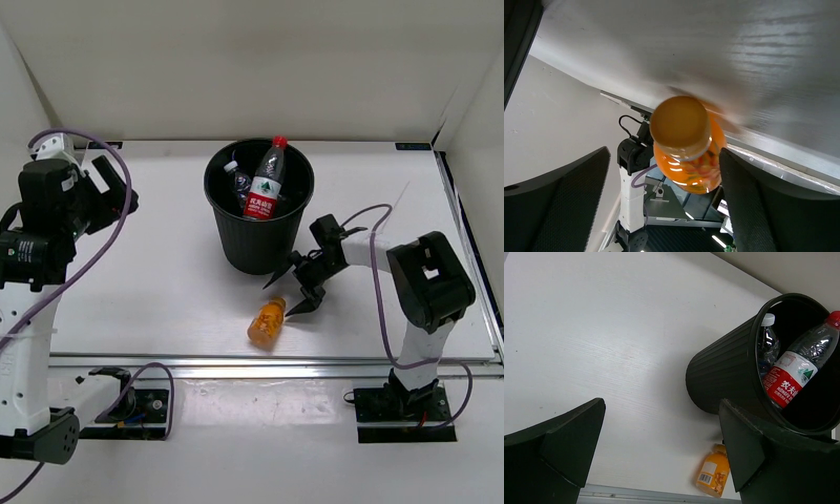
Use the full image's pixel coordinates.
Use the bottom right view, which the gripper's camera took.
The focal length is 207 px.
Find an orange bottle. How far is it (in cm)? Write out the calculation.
Position in the image: (714, 474)
Opposite edges: (706, 493), (722, 444)
Apparent size = √((722 − 706)² + (493 − 444)²) = 52 px
True size ≈ 12.3 cm
Depth = focal length × true size / apparent size = 207 × 12.3 / 52 = 49.0 cm
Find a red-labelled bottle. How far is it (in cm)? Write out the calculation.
Position in the image: (793, 375)
Opposite edges: (792, 344), (819, 369)
Apparent size = √((819 − 792)² + (369 − 344)²) = 37 px
True size ≈ 6.0 cm
Depth = focal length × true size / apparent size = 207 × 6.0 / 37 = 33.6 cm
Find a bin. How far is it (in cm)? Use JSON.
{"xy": [724, 372], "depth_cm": 37.0}
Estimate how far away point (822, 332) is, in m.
0.35
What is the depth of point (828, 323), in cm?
35.1
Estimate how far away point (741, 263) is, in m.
0.66
